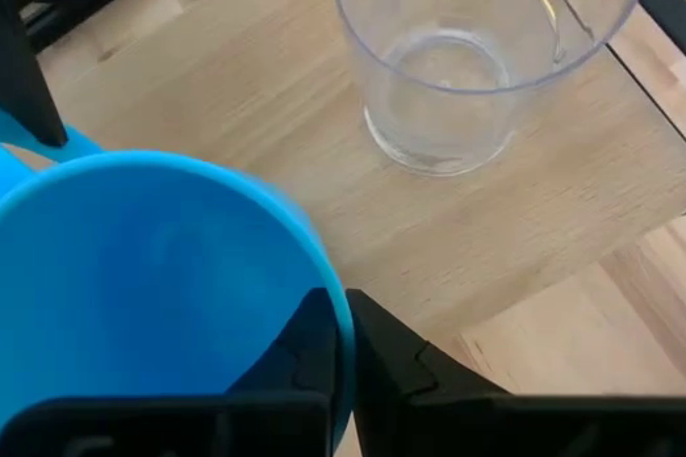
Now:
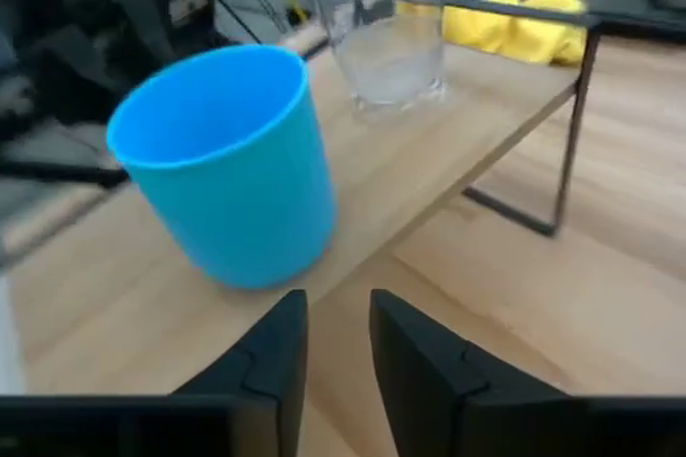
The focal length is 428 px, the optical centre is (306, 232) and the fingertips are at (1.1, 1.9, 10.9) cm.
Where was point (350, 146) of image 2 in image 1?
[346, 193]
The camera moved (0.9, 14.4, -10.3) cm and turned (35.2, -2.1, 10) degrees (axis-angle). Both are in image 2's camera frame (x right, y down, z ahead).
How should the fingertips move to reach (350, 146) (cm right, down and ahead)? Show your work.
Same point in image 1: (346, 193)
Lens distortion: small
With the camera's turn undone = (346, 193) rotated by (-35.2, 2.1, -10) degrees = (387, 468)
Parallax in y = 468 - 146 = 322 px
Pixels from centre = 468 - 232 = 236 px
Depth = (focal length * move down - pixels from centre * move ahead) / parallax = (428 * 14.4 - 236 * (-10.3)) / 322 = (6163.2 - (-2430.8)) / 322 = 8594 / 322 = 26.7 cm
Right of the camera = (x - centre x) * depth / focal length = (350 - 306) * 26.7 / 428 = 2.7 cm
Down from the camera = (y - centre y) * depth / focal length = (146 - 232) * 26.7 / 428 = -5.4 cm
From the fingertips = (right, down, depth) - fingertips = (2.7, -5.4, 26.7) - (1.1, 1.9, 10.9) = (1.6, -7.3, 15.8) cm
Is that point where the fingertips would close? no
